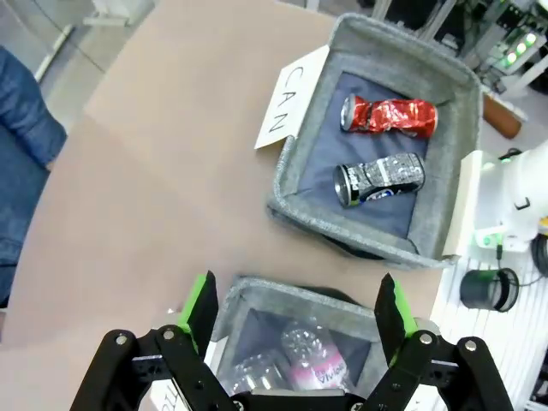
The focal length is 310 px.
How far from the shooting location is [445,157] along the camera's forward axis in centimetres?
36.2

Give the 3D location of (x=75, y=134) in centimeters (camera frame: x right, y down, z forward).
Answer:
(-30.2, -12.2, 41.5)

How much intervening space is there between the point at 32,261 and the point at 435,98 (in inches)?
25.31

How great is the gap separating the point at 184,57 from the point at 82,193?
0.269m

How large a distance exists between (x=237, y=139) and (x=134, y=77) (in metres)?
0.215

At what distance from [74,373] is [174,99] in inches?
16.79

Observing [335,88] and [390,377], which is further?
[335,88]

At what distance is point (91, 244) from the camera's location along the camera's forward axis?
377 mm

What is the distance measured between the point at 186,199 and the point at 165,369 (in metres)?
0.322

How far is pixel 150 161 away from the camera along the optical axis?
0.410 m

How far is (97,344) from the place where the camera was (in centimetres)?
34.4

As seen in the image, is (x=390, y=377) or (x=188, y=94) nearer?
(x=390, y=377)

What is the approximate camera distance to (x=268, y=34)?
47.1 centimetres

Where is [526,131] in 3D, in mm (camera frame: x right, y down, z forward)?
(1266, -395, 1100)

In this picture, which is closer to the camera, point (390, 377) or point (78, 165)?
point (390, 377)

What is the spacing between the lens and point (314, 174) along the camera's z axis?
1.286 feet

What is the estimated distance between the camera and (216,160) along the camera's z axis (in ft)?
1.354

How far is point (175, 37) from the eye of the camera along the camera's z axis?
468mm

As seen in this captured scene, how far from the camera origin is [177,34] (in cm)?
47.0

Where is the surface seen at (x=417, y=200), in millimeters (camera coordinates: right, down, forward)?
(199, -15, 380)

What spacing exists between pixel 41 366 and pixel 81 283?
0.502ft
